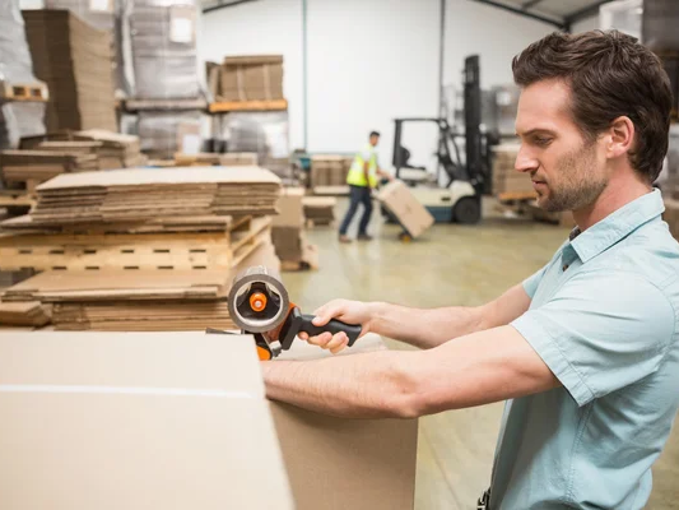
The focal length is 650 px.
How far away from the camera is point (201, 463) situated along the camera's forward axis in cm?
71

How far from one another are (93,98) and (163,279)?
151 inches

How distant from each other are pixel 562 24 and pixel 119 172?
1720 centimetres

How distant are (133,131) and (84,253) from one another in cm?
543

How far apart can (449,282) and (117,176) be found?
175 inches

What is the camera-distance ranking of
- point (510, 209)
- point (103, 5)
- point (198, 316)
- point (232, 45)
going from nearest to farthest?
point (198, 316) < point (103, 5) < point (510, 209) < point (232, 45)

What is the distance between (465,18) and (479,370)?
58.6 ft

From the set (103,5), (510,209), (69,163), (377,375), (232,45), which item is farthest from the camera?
(232,45)

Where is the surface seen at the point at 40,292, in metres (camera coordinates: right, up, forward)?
(-1.23, -0.15, 2.64)

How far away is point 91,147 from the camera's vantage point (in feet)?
14.9

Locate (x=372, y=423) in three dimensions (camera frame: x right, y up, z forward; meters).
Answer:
(0.07, -0.34, 1.30)

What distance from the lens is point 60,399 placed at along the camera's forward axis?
812 millimetres

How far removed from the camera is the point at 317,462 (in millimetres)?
1263

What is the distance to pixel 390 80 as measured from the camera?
17.4 m

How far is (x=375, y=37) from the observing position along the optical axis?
1712 cm

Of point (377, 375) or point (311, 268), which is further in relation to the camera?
point (311, 268)

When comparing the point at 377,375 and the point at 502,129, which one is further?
the point at 502,129

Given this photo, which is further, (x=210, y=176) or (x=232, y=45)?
(x=232, y=45)

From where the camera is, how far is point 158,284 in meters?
2.74

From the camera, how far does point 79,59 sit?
553 cm

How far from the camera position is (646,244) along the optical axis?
1.33m

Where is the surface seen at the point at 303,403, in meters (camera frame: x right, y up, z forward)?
(-0.07, -0.27, 1.20)

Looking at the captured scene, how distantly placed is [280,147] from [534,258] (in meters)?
3.58
